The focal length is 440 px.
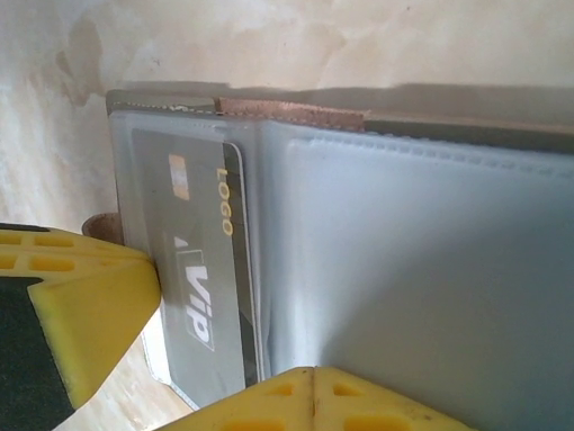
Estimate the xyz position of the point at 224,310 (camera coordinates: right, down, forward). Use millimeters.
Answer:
(-15, 24, 112)

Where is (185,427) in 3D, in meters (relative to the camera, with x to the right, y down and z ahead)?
(-0.016, 0.033, 0.068)

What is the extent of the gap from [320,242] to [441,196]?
27 mm

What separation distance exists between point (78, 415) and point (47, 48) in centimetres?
22.6

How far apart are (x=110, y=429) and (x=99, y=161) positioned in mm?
158

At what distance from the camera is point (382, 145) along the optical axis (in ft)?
0.226

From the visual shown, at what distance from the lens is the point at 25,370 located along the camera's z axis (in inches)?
4.12

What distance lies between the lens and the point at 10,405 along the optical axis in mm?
105

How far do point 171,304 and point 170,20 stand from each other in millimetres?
79

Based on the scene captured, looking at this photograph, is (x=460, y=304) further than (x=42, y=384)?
No

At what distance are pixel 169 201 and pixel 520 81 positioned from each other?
0.297 ft

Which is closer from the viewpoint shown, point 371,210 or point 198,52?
point 371,210

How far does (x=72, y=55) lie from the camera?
0.528 ft

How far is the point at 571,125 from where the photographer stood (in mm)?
56

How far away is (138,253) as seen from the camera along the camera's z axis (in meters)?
0.137

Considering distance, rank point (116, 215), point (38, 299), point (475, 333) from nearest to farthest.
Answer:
point (475, 333) < point (38, 299) < point (116, 215)

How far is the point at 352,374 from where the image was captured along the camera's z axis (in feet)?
0.281

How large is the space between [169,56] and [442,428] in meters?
0.106

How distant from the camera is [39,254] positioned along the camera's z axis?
11.9cm

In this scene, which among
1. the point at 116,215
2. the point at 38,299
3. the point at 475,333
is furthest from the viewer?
the point at 116,215

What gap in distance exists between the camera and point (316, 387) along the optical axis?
0.080 metres

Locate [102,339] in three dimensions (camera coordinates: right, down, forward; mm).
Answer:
(-48, 32, 117)
